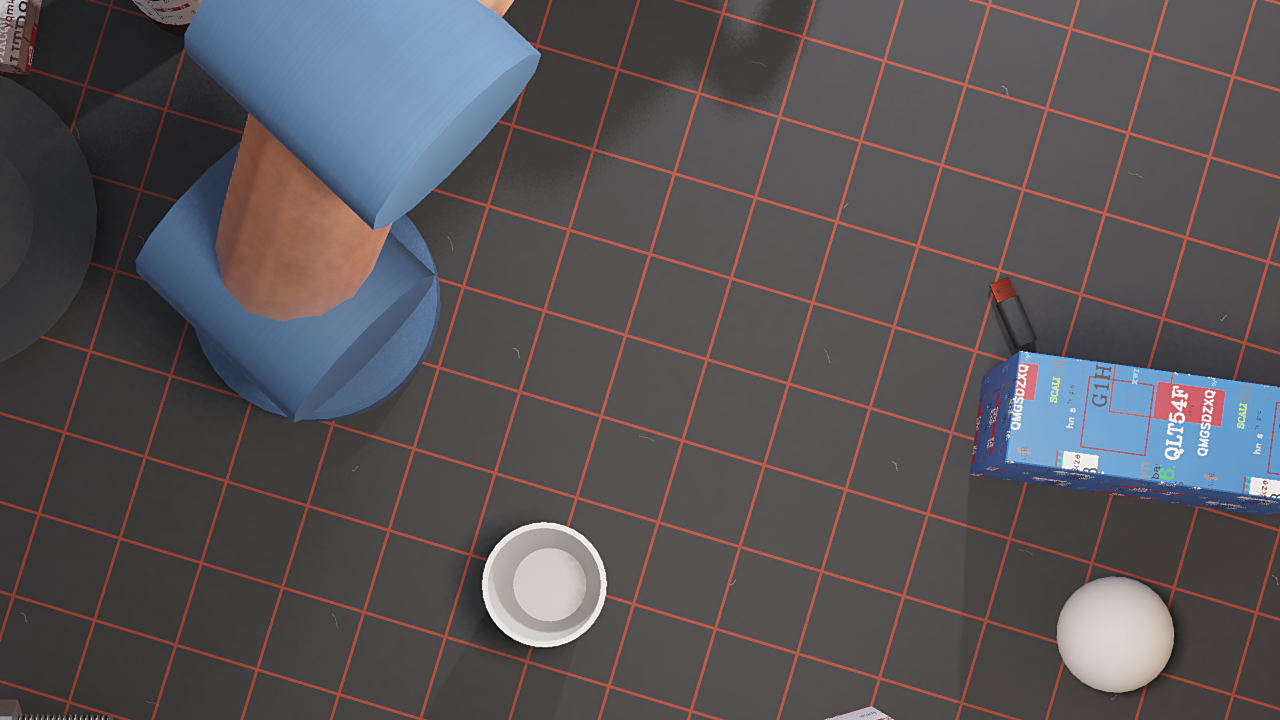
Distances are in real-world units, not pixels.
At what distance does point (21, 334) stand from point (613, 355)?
1.143 ft

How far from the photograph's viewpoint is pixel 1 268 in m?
1.86

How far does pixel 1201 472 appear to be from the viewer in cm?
164.7

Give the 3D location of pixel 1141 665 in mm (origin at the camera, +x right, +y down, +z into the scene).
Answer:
(284, 173, 1779)

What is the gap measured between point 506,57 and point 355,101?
7.0 centimetres

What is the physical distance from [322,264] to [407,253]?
0.13 meters

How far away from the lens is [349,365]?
1.69 meters

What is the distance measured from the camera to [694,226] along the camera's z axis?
1.86 metres

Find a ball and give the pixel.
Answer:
(1115, 634)

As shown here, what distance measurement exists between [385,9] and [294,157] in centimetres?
10.9

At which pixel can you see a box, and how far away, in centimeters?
(1130,433), 164.9 centimeters

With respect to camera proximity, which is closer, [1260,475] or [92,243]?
[1260,475]

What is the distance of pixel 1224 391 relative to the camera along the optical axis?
1650mm

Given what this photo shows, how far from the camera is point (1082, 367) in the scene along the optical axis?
165.2 centimetres

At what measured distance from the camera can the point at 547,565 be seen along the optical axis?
1.84 m

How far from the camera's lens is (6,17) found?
1.83 m

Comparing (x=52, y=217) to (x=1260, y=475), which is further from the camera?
(x=52, y=217)

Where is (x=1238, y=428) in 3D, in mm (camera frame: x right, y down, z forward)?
(314, 36, 1648)
